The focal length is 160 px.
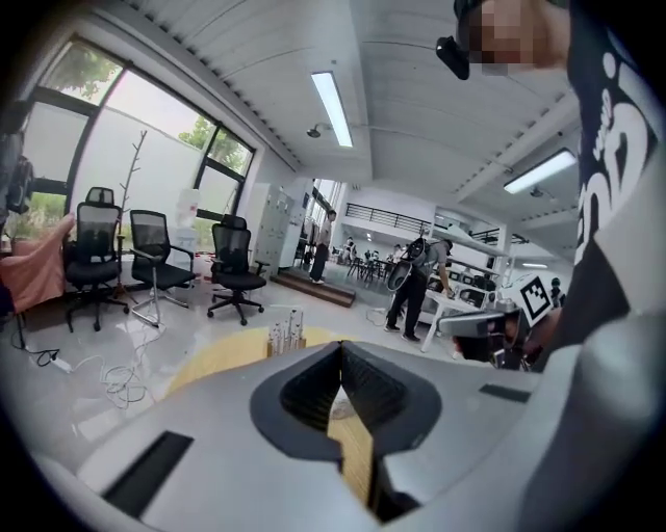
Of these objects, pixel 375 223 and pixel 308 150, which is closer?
pixel 308 150

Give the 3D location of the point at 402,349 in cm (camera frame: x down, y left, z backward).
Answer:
(111.0, -86.7, -181.1)

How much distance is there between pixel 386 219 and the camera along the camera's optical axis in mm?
4469

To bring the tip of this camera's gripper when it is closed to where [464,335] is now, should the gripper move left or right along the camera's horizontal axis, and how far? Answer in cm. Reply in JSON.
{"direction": "right", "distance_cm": 18.4}

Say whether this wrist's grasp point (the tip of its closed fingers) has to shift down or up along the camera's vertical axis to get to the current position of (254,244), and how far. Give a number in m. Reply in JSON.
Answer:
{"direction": "up", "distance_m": 0.407}

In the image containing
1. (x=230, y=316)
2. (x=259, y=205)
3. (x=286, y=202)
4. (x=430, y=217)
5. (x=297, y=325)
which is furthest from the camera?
(x=430, y=217)

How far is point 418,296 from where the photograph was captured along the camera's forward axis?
6.569 ft

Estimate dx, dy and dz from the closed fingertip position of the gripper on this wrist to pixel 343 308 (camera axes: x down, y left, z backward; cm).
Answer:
(75.0, -14.5, -272.4)

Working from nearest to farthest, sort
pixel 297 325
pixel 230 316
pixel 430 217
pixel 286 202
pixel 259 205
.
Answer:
pixel 297 325, pixel 230 316, pixel 259 205, pixel 286 202, pixel 430 217

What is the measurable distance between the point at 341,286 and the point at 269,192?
2.45m

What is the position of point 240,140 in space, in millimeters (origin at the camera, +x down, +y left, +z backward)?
(-2327, 1770, -2213)

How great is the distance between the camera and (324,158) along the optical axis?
10.194 feet

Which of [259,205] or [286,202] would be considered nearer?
[259,205]

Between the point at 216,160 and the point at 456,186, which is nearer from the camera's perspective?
the point at 216,160

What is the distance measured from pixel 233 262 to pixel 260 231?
3.274 ft

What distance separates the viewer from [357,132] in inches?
80.49

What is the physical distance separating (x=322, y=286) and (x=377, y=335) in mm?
1579

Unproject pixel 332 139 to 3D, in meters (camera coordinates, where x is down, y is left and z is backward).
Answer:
(-2.255, 0.057, -2.382)

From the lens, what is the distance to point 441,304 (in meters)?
1.76

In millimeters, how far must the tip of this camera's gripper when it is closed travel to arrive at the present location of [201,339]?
1660

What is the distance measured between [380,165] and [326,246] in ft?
6.68

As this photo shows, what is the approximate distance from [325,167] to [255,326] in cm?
366.8

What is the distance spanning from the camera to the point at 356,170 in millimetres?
3304

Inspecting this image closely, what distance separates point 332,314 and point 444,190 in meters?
3.51

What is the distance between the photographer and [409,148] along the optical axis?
6.738 ft

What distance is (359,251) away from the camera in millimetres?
5007

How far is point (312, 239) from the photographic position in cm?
502.9
